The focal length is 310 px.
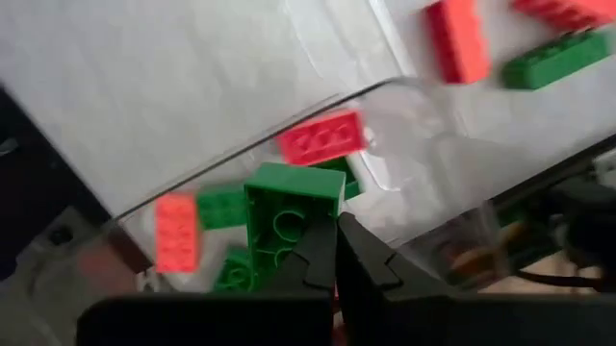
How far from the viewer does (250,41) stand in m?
0.243

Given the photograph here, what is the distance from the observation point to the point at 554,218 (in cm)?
28.1

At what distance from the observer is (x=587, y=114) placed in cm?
28.5

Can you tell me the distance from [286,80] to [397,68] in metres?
0.092

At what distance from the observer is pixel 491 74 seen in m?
0.266

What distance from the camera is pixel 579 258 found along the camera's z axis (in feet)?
0.942

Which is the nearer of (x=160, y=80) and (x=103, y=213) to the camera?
(x=160, y=80)

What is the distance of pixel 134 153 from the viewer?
0.855ft

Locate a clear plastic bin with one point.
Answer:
(423, 114)

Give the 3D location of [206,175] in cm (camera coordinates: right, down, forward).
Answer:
(-8.8, 0.2, 27.2)

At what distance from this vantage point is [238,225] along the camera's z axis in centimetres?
26.5

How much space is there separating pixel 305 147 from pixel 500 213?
202mm

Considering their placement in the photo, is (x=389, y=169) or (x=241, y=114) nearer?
(x=241, y=114)

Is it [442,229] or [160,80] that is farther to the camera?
[442,229]

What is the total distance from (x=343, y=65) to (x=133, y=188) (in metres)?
0.207

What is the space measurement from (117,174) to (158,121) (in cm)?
6.0

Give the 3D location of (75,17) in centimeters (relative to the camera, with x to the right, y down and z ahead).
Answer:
(-17.1, -11.4, 22.8)

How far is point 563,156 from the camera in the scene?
0.296 m
